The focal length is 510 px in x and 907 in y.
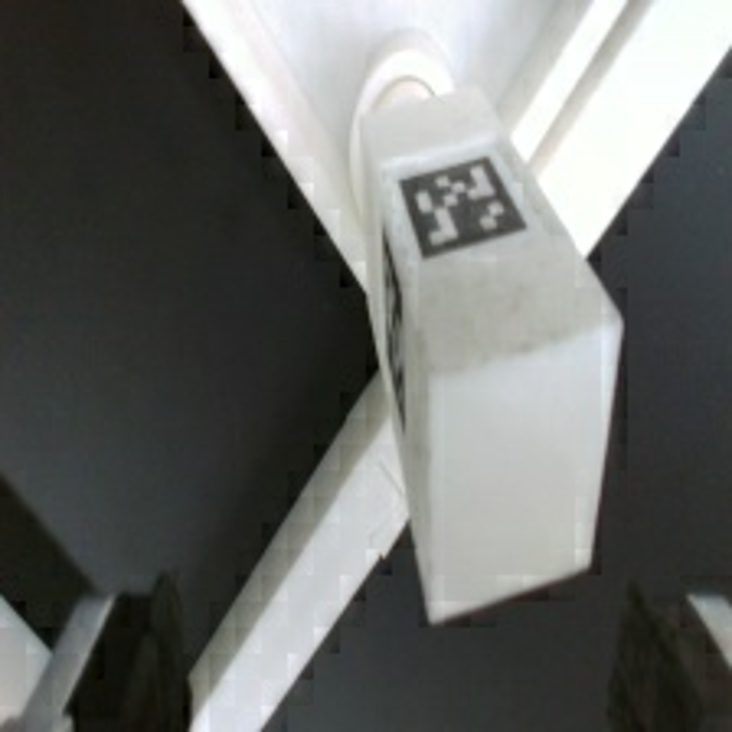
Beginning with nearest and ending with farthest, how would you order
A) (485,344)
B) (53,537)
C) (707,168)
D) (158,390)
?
(485,344) < (707,168) < (158,390) < (53,537)

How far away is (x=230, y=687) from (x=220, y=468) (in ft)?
0.160

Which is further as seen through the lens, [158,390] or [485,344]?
[158,390]

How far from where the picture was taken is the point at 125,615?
0.250ft

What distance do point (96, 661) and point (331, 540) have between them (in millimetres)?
115

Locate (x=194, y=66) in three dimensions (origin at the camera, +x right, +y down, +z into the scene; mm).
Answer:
(-60, -56, 175)

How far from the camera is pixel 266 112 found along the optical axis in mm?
145

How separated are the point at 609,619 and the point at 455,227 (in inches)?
6.74

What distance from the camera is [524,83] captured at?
15.7 centimetres

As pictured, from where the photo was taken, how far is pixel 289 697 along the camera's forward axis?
0.243m

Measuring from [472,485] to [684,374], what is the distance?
0.497 ft

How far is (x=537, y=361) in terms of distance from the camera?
7.4 centimetres

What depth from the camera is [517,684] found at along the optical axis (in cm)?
23.3

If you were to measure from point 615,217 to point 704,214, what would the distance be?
1.17 inches

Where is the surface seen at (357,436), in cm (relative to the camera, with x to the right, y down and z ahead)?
(-0.5, 1.5, 18.6)

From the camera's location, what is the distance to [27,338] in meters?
0.203

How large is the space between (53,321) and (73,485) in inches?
1.68

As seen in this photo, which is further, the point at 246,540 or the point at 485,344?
the point at 246,540

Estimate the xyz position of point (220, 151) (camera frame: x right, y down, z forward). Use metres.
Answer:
(-0.053, -0.041, 0.182)

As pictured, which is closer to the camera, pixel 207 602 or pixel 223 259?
pixel 223 259

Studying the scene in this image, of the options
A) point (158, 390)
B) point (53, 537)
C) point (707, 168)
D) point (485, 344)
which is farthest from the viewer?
point (53, 537)

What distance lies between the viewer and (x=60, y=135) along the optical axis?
0.600 feet

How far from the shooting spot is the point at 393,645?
0.760 ft
